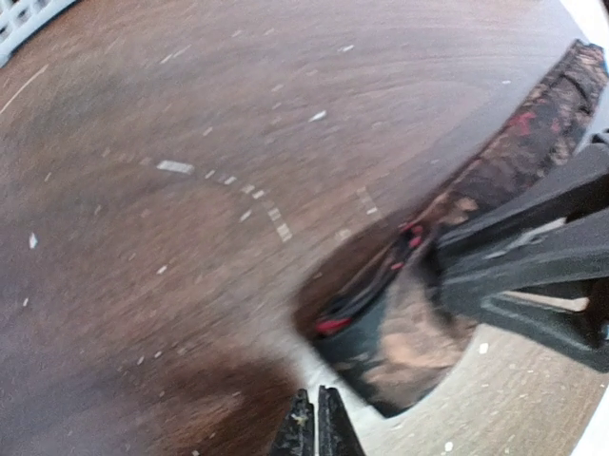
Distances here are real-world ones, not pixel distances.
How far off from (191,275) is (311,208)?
5.0 cm

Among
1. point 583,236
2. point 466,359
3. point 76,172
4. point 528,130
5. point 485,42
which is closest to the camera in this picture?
point 583,236

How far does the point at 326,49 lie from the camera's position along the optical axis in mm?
136

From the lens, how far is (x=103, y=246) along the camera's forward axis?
9.2 cm

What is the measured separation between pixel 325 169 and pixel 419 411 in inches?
4.30

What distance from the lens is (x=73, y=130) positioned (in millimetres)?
94

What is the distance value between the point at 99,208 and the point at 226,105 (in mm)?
62

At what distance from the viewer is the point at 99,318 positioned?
3.46 inches

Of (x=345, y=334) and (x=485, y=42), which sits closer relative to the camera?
(x=345, y=334)

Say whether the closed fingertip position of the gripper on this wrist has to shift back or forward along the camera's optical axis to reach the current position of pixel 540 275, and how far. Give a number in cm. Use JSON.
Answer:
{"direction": "back", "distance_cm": 1.9}

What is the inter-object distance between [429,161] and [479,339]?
89 mm

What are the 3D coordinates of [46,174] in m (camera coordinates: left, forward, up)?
(0.099, 0.088, 0.023)

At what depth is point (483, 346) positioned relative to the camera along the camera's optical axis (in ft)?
0.440

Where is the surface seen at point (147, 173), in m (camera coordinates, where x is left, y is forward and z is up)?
(0.059, 0.102, 0.023)

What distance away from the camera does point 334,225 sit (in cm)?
12.0

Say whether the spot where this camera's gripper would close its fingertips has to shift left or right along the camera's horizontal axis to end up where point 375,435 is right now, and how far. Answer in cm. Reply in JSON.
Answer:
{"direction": "right", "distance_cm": 2.4}

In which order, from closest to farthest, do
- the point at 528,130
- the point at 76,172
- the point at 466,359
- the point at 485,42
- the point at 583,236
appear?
1. the point at 583,236
2. the point at 76,172
3. the point at 466,359
4. the point at 528,130
5. the point at 485,42

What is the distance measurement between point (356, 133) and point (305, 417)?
0.110 meters

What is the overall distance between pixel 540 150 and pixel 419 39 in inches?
3.95

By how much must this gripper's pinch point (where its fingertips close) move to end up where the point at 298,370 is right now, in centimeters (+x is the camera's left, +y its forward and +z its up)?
(0.6, 1.3, 0.5)

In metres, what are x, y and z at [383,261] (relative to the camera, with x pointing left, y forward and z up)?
(-0.025, 0.116, -0.009)

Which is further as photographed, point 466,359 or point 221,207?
point 466,359

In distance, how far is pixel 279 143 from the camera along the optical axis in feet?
0.391

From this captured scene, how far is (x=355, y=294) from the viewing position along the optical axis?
10.7 cm

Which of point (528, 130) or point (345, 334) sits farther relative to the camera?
point (528, 130)

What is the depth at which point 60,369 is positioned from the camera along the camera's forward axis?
7.9 centimetres

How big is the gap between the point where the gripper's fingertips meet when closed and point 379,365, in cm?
2.3
